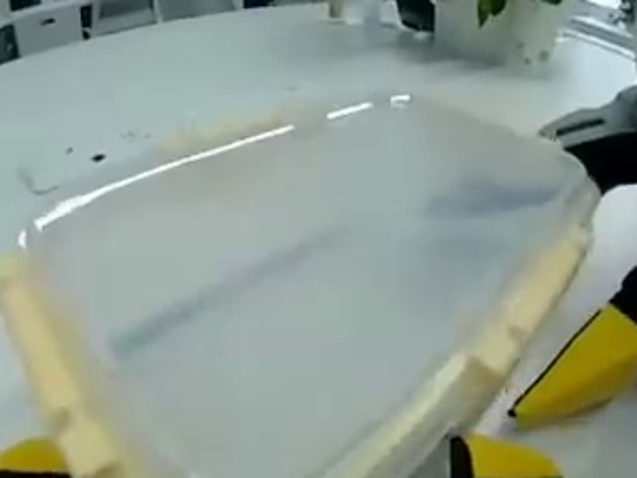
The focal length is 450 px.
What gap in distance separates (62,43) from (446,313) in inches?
107.55

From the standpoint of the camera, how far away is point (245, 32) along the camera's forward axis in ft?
2.298

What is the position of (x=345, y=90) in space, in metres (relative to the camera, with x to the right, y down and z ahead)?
(0.028, -0.147, 0.428)

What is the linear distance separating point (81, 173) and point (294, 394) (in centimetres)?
23.9

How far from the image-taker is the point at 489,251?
0.167m

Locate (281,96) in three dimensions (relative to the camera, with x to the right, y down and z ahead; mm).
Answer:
(-34, -134, 407)

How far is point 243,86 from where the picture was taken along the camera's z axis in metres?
0.433

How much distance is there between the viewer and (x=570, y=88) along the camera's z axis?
535 millimetres

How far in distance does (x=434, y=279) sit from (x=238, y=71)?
1.330ft

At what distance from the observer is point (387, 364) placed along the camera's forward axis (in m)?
0.128

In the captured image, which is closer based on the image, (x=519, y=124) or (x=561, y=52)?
(x=519, y=124)

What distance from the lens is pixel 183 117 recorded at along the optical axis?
0.359m

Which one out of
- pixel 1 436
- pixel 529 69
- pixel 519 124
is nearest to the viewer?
pixel 1 436

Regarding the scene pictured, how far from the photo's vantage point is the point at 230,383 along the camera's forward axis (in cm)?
12.1

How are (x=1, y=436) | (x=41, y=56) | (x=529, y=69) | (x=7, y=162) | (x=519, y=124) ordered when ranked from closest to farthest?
(x=1, y=436) < (x=7, y=162) < (x=519, y=124) < (x=529, y=69) < (x=41, y=56)

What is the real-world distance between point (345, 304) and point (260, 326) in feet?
0.098

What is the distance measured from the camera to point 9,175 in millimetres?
275

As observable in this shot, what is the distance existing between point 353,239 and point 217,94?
0.975 feet

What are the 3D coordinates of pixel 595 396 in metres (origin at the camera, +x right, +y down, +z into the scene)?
(0.092, 0.051, 0.120)

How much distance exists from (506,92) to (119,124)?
1.370ft

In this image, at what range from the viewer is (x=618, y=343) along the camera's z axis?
11.5cm

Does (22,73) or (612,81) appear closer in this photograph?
(22,73)

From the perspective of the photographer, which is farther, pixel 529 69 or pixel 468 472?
pixel 529 69
